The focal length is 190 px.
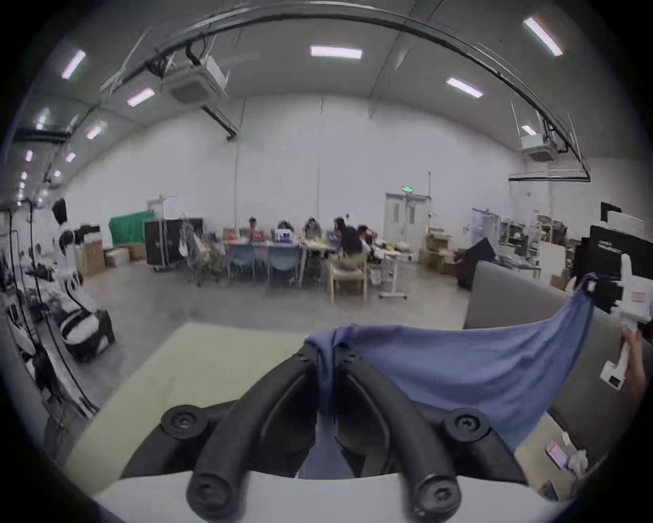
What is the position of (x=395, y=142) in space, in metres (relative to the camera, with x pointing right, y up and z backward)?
(2.199, 3.867, -5.223)

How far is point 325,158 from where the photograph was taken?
207.74 inches

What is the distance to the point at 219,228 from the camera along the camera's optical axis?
5.567m

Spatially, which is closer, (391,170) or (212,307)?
(212,307)

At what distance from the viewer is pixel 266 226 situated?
5623 mm

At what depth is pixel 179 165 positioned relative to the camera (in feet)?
16.289

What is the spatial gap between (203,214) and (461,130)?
32.257 ft

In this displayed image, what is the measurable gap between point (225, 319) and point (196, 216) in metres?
5.037

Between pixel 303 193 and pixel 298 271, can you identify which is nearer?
pixel 298 271

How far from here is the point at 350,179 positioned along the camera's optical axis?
17.906 ft

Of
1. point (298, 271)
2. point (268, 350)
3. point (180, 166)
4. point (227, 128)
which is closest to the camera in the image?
point (268, 350)

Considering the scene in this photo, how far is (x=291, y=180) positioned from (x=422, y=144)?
4568mm

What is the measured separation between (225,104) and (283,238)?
573.0 cm

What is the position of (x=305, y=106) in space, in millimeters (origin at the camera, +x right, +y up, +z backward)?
(-686, 4989, -4841)

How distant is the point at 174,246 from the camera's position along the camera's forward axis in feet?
13.259

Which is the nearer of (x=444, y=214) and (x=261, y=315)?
(x=261, y=315)

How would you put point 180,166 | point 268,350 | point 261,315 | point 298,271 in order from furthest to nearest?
point 180,166
point 298,271
point 261,315
point 268,350

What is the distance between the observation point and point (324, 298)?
3.022m

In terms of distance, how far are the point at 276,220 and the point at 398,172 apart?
411.7 cm

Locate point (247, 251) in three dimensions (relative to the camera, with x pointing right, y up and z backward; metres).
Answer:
(-1.370, 0.198, -3.177)

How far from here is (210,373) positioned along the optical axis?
73.3 centimetres

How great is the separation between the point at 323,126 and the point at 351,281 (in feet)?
15.559

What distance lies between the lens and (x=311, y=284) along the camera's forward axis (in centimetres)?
369.2
